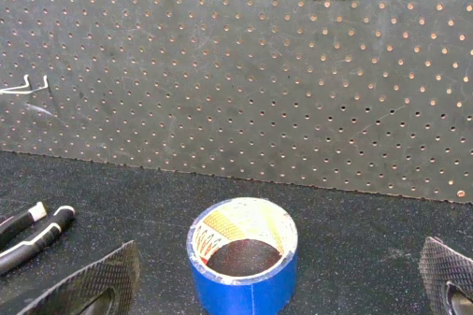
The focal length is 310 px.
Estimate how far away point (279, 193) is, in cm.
36.5
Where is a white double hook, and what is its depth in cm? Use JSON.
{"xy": [13, 90], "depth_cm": 40.9}
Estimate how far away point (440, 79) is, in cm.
29.8
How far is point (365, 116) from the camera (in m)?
0.327
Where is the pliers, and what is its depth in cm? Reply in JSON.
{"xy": [5, 260], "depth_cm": 26.5}
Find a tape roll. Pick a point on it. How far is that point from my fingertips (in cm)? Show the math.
Where the fingertips would meet: pixel (281, 243), depth ~ 9.9 cm
Tape roll: pixel (243, 220), depth ~ 28.0 cm
Forward = object depth - fingertip depth = 28.0 - 9.9 = 18.1 cm
Right of the fingertips ~ -3.4 cm
Down from the fingertips ~ 3.4 cm
Straight-line distance = sqrt(forward**2 + right**2 + down**2) = sqrt(18.1**2 + (-3.4)**2 + 3.4**2) = 18.7 cm
